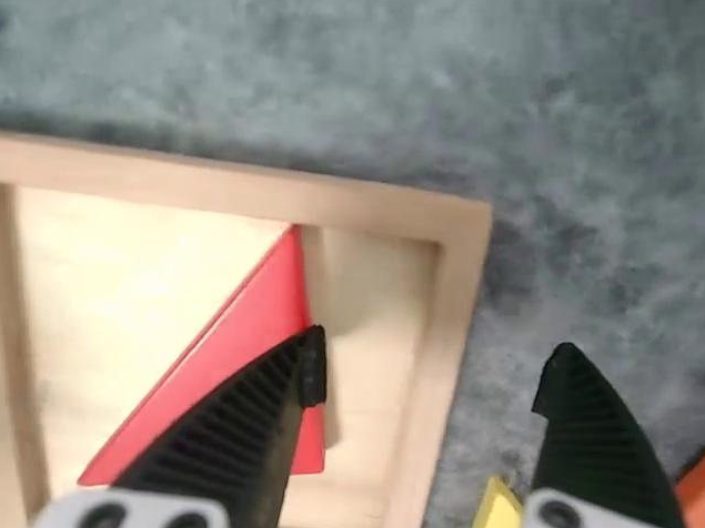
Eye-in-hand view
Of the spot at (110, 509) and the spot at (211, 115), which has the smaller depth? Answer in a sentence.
Of the spot at (110, 509) and the spot at (211, 115), the camera is closer to the spot at (110, 509).
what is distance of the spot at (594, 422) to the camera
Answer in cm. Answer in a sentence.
The camera is separated from the spot at (594, 422) by 9.3 cm.
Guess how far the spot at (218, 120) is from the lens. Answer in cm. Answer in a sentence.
Along the camera's viewing axis, the spot at (218, 120) is 11.5 cm out.
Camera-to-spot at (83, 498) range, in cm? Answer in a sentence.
The spot at (83, 498) lies at roughly 7.3 cm from the camera.
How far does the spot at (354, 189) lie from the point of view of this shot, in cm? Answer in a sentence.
Along the camera's viewing axis, the spot at (354, 189) is 10.9 cm out.
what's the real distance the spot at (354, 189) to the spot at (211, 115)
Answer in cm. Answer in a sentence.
The distance of the spot at (354, 189) from the spot at (211, 115) is about 3.7 cm.
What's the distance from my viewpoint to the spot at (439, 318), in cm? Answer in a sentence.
The spot at (439, 318) lies at roughly 12.0 cm from the camera.
